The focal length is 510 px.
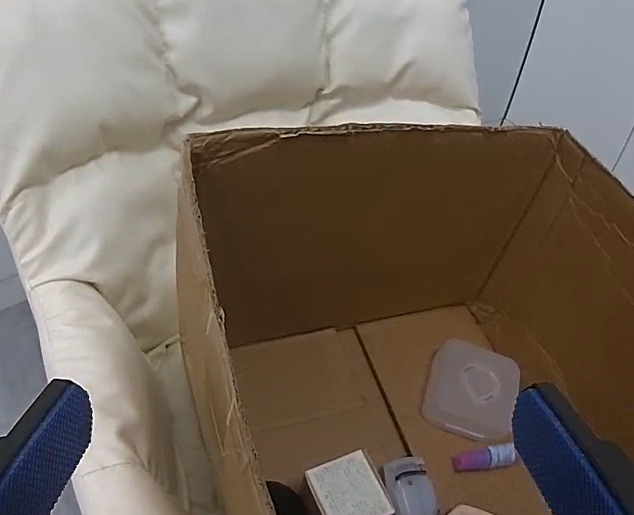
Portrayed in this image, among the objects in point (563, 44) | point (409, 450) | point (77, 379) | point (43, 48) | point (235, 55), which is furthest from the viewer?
point (563, 44)

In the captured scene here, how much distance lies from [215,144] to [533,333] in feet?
1.094

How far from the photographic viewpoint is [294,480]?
355 mm

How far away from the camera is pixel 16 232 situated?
0.324 meters

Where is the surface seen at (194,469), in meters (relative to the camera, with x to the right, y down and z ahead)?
(-0.091, 0.160, 0.347)

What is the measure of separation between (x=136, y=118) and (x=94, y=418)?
0.237m

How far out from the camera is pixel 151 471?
0.860ft

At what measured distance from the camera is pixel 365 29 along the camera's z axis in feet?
1.540

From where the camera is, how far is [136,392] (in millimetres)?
298

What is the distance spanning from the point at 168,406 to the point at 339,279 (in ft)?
0.557

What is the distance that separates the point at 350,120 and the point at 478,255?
0.193 meters

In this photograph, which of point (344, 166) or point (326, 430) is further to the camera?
point (326, 430)

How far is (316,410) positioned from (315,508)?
10.3cm

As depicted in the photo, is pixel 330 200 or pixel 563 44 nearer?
pixel 330 200

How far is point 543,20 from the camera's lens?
4.408ft

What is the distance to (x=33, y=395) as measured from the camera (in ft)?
2.603

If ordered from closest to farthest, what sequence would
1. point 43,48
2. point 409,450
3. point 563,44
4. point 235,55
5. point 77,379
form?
point 77,379, point 43,48, point 409,450, point 235,55, point 563,44

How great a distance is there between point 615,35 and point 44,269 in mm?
1503

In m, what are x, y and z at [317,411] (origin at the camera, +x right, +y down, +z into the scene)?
(0.001, 0.125, 0.399)

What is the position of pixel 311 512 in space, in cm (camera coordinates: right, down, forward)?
(-0.3, 18.1, 32.7)

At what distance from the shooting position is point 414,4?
469 mm

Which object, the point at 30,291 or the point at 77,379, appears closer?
the point at 77,379

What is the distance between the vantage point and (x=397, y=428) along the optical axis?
40.2cm
